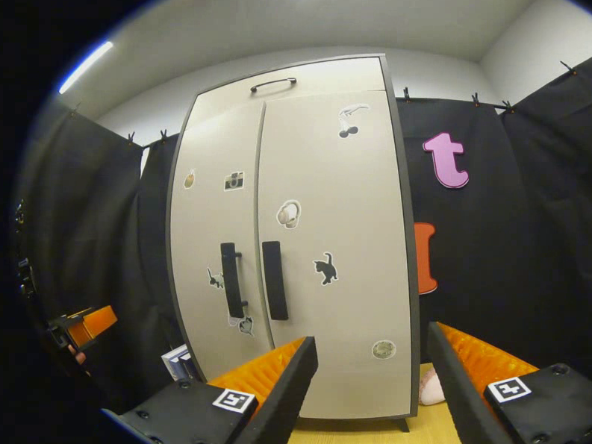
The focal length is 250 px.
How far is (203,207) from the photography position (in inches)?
19.98

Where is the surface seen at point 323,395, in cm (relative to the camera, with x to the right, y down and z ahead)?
(2.6, 41.7, 38.5)

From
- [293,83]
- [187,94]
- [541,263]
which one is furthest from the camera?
[187,94]

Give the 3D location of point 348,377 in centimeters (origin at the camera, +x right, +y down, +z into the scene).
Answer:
(7.9, 34.8, 37.3)

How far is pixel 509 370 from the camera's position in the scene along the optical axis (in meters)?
0.052

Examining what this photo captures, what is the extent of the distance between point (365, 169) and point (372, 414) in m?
0.601

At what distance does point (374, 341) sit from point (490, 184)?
89.8 cm

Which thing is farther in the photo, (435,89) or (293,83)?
(435,89)

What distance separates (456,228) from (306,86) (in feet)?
2.646

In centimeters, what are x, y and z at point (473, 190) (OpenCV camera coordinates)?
(72.3, -16.3, 78.3)

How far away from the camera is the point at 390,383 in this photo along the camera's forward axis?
1.136ft

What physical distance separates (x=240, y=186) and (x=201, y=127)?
24.1 centimetres

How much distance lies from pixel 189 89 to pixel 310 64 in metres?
1.679

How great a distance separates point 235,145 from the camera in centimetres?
50.3

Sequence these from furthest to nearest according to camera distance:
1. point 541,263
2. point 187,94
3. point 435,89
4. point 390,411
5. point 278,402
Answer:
point 187,94 → point 435,89 → point 541,263 → point 390,411 → point 278,402

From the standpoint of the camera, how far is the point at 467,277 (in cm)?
75.4

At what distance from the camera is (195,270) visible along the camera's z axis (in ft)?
1.647

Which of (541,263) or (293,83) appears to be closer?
(293,83)

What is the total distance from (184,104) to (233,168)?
64.47 inches

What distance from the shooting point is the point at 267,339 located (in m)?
0.434

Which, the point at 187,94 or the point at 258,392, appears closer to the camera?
the point at 258,392

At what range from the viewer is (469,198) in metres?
0.786

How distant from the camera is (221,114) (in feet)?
1.747
